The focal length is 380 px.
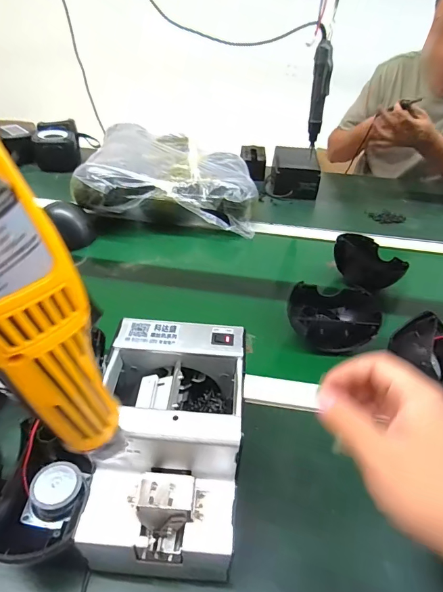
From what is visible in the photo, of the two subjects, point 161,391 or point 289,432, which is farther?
point 289,432

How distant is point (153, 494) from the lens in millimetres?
298

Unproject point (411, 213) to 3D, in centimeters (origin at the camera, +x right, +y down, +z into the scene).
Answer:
(51.5, -22.5, 103.8)

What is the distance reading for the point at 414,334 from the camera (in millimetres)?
519

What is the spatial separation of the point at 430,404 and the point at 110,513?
0.256 metres

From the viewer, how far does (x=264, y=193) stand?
1.002m

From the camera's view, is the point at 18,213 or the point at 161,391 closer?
the point at 18,213

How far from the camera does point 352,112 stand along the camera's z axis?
1.232 m

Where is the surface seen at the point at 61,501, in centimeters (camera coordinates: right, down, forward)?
(-14.3, 18.3, 34.5)

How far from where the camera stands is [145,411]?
30.2 cm

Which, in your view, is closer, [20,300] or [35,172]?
[20,300]

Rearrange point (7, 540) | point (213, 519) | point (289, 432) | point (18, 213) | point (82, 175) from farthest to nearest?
point (82, 175), point (289, 432), point (7, 540), point (213, 519), point (18, 213)

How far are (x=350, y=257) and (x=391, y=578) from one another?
48.0cm

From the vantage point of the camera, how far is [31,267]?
0.113 metres

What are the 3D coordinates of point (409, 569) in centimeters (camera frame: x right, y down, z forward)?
(17.2, 25.0, 35.3)

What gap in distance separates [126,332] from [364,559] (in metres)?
0.314

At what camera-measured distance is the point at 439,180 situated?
3.606 feet

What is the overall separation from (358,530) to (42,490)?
11.85 inches

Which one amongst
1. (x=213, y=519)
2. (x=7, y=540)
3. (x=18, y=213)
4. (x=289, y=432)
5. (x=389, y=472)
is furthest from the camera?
(x=289, y=432)

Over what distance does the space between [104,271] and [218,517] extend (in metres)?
0.656

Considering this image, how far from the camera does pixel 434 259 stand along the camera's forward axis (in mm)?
1193

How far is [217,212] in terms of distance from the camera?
0.829m

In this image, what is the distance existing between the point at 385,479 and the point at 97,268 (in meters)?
0.750
